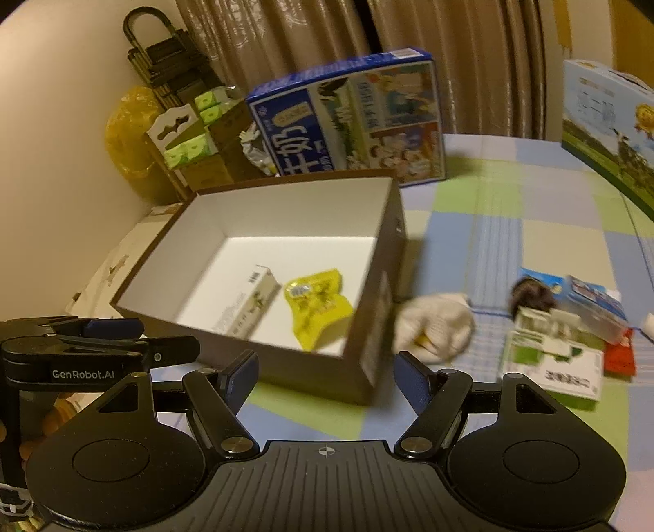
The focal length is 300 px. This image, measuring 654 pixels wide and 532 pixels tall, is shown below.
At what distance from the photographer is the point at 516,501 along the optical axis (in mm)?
36

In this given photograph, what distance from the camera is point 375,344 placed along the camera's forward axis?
287 millimetres

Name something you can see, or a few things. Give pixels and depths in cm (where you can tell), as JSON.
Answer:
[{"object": "green-and-white box", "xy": [552, 364], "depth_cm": 22.7}, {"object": "blue packet", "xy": [597, 307]}]

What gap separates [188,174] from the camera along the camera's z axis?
1.21 meters

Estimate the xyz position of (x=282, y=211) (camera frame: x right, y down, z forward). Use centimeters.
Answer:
(-7.0, -10.9, 45.7)

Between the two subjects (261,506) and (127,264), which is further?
(127,264)

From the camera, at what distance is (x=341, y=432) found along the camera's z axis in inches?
11.09

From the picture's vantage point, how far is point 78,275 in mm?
1235

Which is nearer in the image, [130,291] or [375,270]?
[375,270]

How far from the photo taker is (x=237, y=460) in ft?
0.17

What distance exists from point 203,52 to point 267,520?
2.24 meters

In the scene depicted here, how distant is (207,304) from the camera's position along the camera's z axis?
460 millimetres

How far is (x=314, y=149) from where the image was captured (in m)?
0.45

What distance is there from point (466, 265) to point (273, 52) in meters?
1.64

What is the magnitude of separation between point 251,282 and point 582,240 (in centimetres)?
48.0

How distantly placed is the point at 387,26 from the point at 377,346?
1.45 m

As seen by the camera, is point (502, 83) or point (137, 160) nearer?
point (502, 83)

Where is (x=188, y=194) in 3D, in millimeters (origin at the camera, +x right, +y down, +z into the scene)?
(-703, -445, 1384)
